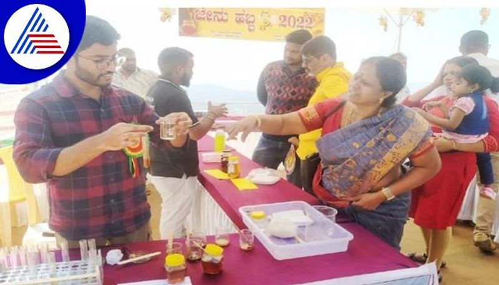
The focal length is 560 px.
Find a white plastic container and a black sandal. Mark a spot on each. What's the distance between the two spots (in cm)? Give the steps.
White plastic container: pixel (306, 236), depth: about 191.4 cm
Black sandal: pixel (423, 259), depth: about 305.1 cm
Difference across the image: about 82.0 cm
Depth difference = 305.1 - 191.4 = 113.7 cm
Distance = sqrt(difference across the image^2 + depth difference^2) = sqrt(82.0^2 + 113.7^2) = 140.2 cm
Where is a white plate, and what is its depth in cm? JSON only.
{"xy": [263, 176], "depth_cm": 260.4}
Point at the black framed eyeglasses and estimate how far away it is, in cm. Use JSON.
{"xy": [106, 61], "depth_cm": 185.8}
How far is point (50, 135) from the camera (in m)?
1.815
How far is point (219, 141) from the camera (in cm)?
317.9
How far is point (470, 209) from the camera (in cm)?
369.1
